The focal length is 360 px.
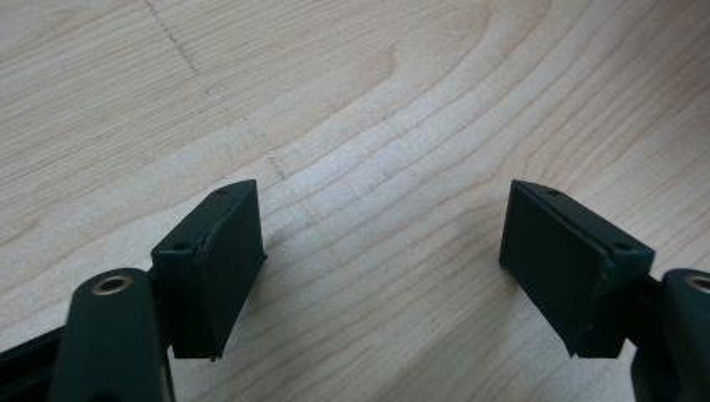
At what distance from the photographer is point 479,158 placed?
11.9cm

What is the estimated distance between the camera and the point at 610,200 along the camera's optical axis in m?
0.112

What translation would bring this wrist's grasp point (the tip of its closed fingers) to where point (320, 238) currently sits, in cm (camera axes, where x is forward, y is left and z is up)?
(-0.7, 2.0, -0.3)

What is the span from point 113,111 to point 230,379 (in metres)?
0.101

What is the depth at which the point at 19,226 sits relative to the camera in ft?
0.353

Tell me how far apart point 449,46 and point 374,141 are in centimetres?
5.6

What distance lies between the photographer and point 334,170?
0.117 m

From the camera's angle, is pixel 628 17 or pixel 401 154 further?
pixel 628 17

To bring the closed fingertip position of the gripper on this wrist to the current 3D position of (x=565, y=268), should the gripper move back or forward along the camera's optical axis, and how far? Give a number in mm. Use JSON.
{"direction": "back", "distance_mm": 43}

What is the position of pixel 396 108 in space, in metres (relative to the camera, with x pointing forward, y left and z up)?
(0.129, -0.014, 0.033)

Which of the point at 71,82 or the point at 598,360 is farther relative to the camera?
the point at 71,82

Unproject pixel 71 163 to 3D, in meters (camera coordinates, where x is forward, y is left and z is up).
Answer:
(0.118, 0.093, 0.012)

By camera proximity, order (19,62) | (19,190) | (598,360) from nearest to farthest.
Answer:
(598,360) → (19,190) → (19,62)

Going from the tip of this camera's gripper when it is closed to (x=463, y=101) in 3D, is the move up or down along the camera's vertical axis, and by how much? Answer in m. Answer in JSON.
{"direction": "up", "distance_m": 0.043}

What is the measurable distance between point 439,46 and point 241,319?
0.400ft

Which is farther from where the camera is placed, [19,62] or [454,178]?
[19,62]

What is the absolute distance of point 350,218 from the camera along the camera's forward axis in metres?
0.109

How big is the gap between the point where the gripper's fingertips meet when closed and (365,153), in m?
0.025

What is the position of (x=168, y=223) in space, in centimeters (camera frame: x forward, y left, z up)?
(10.8, 5.6, -0.7)

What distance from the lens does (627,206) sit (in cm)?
11.1

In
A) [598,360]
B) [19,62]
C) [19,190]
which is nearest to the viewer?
[598,360]

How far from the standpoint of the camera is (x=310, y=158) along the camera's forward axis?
0.390 ft

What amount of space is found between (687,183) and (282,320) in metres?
0.132

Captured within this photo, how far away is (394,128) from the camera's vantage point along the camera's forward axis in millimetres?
125

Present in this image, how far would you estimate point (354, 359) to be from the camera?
0.092 metres

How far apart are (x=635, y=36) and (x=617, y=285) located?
0.137 meters

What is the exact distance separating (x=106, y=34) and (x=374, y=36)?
0.108m
